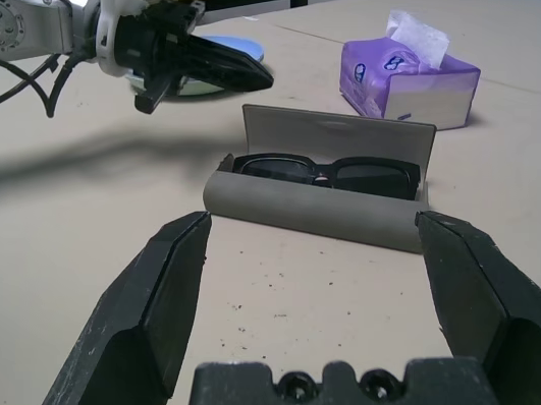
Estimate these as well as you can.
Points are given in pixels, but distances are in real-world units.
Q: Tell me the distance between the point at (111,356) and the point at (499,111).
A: Approximately 466 mm.
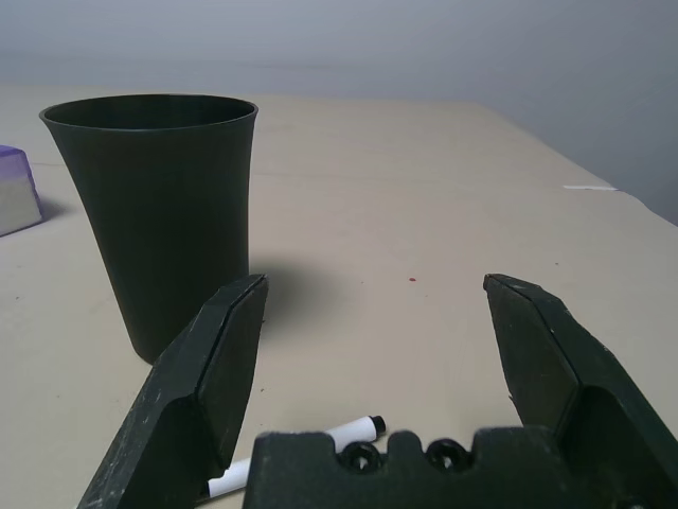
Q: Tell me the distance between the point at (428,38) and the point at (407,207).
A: Approximately 1074 mm.
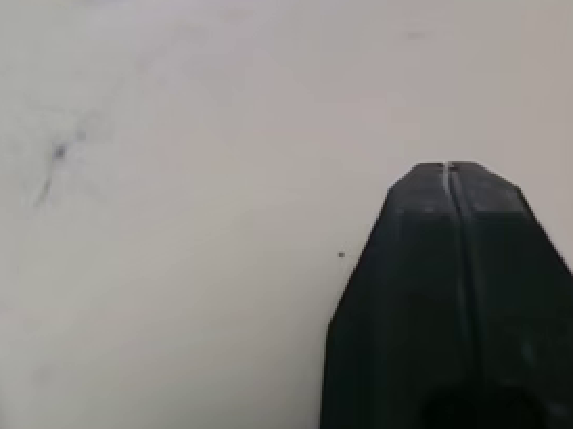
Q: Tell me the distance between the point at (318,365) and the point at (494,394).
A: Approximately 109 mm.
